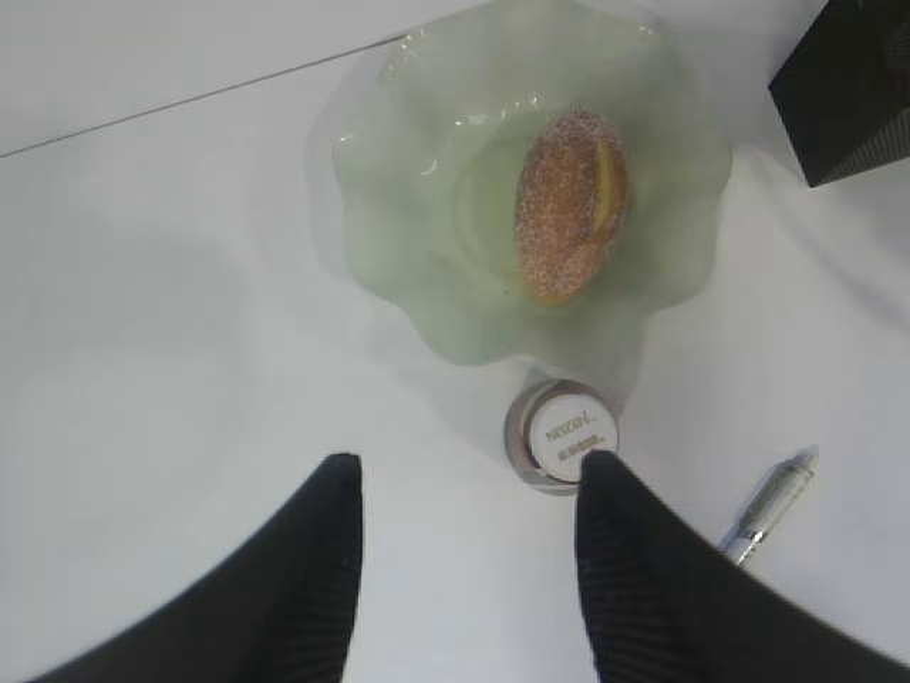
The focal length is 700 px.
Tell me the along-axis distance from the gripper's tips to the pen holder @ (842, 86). 11.1 inches
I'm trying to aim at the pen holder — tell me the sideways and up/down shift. 7.7 inches right / 2.1 inches up
